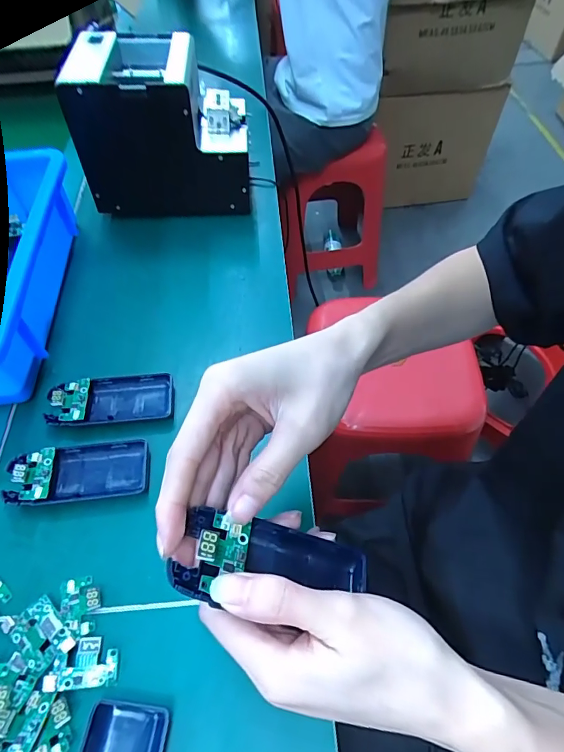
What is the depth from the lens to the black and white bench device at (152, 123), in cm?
49.6
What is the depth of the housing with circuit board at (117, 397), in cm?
36.8
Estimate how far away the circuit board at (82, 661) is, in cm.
26.5
